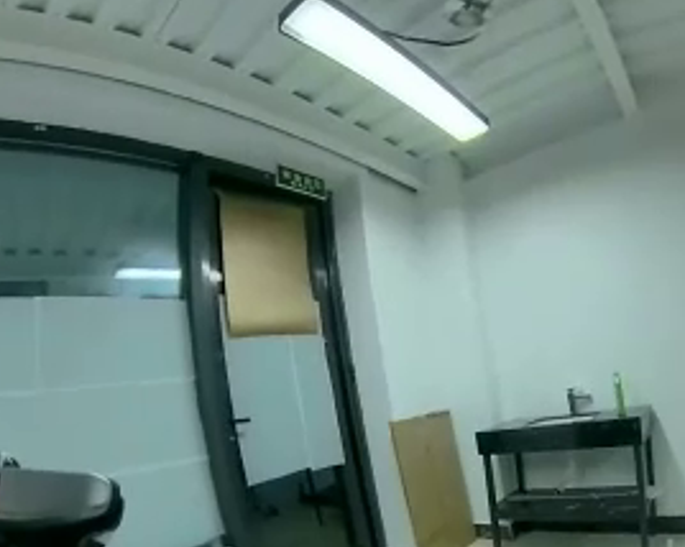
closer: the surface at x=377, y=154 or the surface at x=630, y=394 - the surface at x=630, y=394
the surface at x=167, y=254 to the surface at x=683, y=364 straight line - 2.91 meters
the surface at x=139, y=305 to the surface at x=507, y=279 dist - 2.21 meters
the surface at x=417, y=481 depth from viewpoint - 2.07 meters
